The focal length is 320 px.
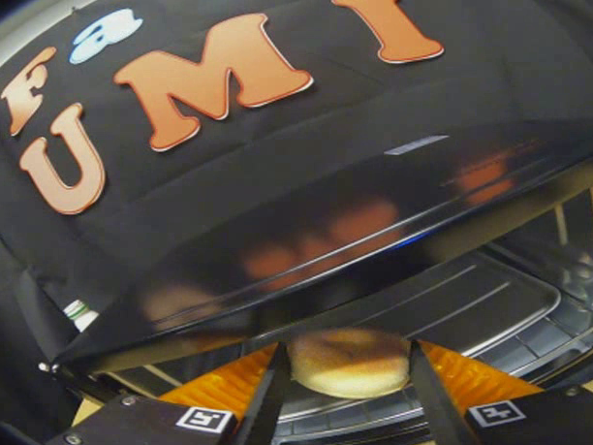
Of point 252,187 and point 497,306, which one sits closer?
point 497,306

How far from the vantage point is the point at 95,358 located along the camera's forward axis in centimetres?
11.4

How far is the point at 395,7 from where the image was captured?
457mm

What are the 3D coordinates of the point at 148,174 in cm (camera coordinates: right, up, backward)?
(-30.2, 11.1, -58.9)

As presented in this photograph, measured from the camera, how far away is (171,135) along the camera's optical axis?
0.561 metres

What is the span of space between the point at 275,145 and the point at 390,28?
1.144ft

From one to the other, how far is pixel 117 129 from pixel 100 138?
5.0cm

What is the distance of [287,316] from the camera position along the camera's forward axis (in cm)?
10.2

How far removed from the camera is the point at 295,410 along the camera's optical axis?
0.172 metres

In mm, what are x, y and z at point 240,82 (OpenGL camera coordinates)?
(-111, 294, -529)

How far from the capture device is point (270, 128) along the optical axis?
55.9 centimetres

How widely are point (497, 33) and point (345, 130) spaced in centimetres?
44.4

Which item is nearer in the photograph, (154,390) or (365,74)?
(154,390)

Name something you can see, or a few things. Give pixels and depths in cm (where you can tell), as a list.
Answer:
- toaster oven (395, 264)
- metal tray (483, 302): 18.1 cm
- bun (349, 361)

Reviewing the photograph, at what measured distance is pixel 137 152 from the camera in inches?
22.55

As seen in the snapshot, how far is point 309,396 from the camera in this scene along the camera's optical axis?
176mm

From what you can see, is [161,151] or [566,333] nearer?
[566,333]

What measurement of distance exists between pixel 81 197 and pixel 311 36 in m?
0.615
